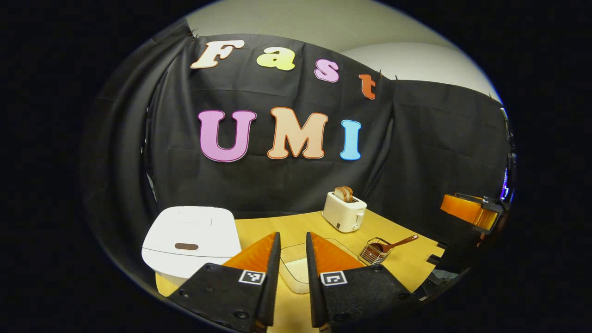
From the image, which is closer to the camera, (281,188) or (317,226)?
(317,226)

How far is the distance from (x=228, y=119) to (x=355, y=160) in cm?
76.1

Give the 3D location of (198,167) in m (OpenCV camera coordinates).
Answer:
(-0.465, -0.013, 0.593)

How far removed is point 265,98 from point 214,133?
1.034 feet

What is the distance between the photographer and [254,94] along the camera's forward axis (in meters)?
0.622

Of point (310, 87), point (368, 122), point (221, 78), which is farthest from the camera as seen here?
point (368, 122)

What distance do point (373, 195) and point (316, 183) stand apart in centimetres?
40.9

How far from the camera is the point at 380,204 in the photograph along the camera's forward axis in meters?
0.871

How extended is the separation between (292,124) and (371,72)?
814mm

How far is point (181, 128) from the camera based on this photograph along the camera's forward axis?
527 mm

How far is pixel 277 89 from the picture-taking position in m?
0.653

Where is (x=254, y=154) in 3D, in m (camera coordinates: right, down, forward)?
(-0.200, -0.086, 0.687)

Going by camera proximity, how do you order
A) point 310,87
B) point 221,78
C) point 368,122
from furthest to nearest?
point 368,122
point 310,87
point 221,78

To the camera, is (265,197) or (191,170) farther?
(265,197)

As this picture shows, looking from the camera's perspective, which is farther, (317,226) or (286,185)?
(286,185)

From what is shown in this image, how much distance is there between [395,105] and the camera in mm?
779

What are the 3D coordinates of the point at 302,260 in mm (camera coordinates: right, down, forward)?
(19, 330, 393)

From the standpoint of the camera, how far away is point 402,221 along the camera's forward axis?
81.1cm

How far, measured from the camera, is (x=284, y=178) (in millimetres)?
770

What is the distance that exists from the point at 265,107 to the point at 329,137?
38.4 centimetres

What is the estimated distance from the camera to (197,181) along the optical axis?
59.7 cm

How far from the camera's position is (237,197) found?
700 millimetres

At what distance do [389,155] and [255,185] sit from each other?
0.852 meters
